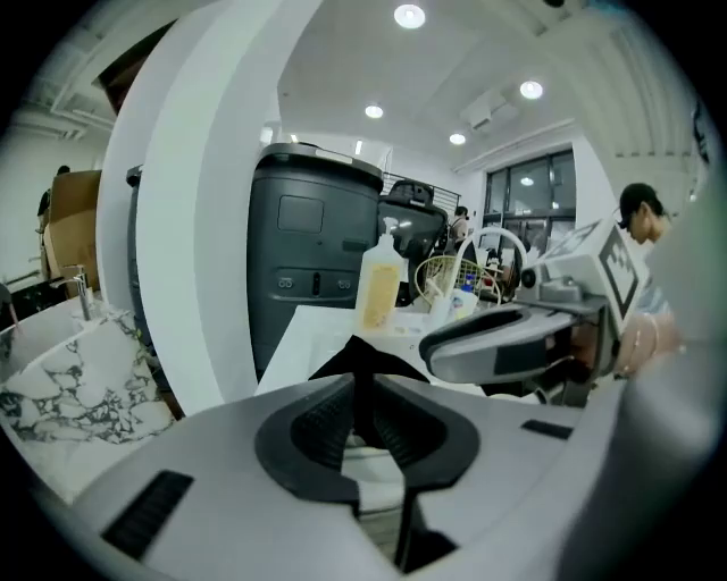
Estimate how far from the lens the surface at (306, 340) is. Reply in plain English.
It's roughly 0.376 meters from the lens.
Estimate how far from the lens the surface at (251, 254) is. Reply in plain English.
It's roughly 0.549 meters from the lens.
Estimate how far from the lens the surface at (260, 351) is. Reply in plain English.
It's roughly 0.627 meters from the lens.
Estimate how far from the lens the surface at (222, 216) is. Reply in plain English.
It's roughly 0.330 meters from the lens.
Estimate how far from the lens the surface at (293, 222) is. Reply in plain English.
It's roughly 0.561 meters from the lens.
